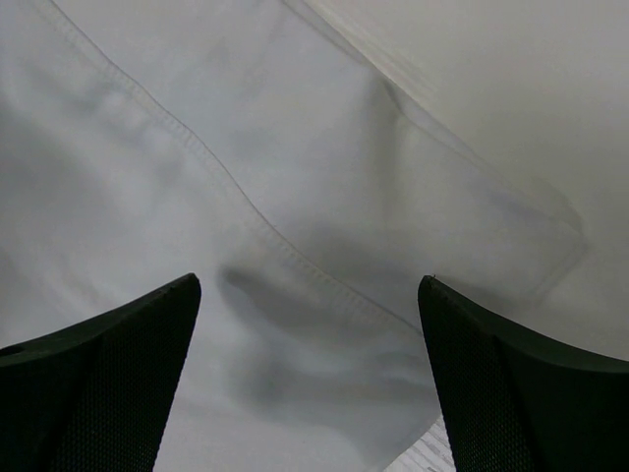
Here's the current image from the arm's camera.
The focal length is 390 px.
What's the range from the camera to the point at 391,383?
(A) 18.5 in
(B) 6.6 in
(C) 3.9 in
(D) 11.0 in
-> B
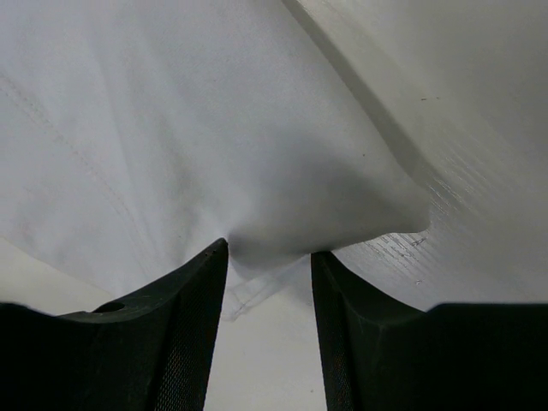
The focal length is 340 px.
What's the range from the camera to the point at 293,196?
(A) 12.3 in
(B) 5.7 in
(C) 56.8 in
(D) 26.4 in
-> B
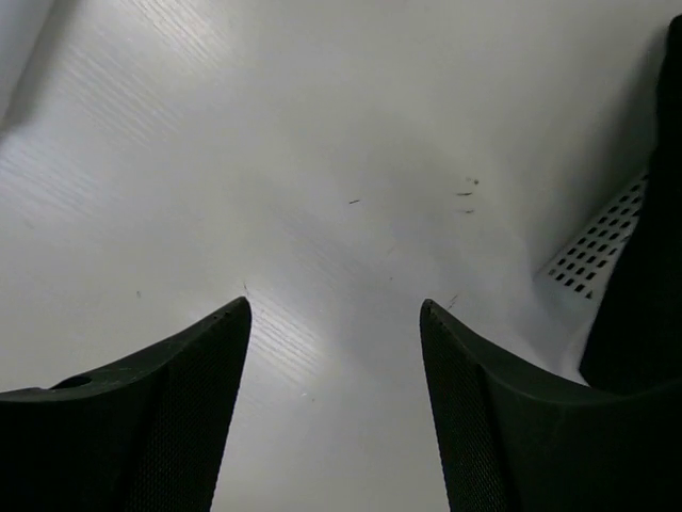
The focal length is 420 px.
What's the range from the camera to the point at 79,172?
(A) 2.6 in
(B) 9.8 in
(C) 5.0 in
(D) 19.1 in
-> B
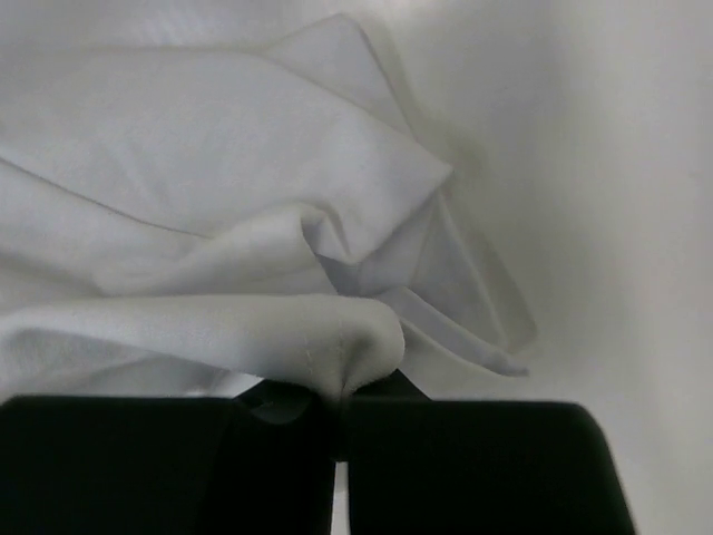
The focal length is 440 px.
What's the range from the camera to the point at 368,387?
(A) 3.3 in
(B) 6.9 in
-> A
